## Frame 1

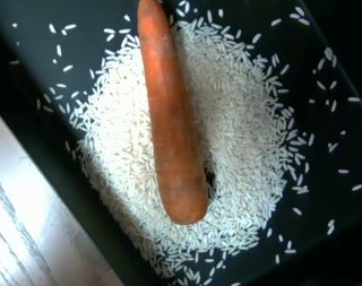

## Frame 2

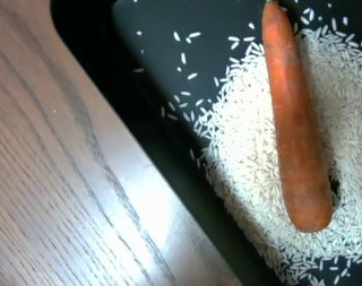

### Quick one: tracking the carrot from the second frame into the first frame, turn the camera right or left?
left

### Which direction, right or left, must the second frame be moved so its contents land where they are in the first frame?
left

